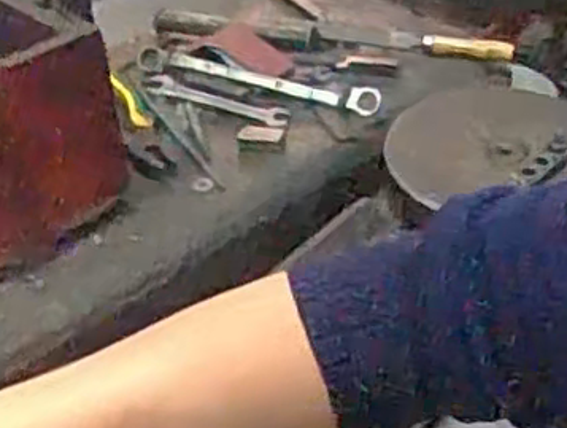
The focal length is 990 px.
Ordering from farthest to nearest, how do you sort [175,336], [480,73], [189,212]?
[480,73], [189,212], [175,336]

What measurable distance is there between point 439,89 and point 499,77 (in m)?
0.058

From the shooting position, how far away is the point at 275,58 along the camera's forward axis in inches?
38.28

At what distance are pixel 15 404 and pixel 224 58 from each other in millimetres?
621

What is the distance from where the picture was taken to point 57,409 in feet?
1.257

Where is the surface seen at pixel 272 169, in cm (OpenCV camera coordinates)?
(-1.0, -3.8, 84.9)

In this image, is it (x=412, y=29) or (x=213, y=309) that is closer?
(x=213, y=309)

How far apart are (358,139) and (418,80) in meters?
0.097

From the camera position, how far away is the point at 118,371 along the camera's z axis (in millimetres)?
391

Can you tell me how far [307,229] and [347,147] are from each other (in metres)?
0.091

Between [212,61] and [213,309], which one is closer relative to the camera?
[213,309]

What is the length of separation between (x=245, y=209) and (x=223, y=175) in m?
0.043

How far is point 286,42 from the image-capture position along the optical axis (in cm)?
99.3

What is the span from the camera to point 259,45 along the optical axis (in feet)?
3.226

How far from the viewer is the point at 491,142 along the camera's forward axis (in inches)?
31.26

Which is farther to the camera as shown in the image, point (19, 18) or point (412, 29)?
point (412, 29)

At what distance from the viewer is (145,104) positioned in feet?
3.053

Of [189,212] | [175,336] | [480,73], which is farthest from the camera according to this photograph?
[480,73]

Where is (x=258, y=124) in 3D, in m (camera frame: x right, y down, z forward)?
(-0.023, -0.080, 0.898)

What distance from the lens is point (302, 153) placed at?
865mm

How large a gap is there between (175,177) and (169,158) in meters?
0.028

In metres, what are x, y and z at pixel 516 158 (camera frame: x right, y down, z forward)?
(0.184, -0.044, 0.780)

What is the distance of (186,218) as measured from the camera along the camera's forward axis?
0.810m
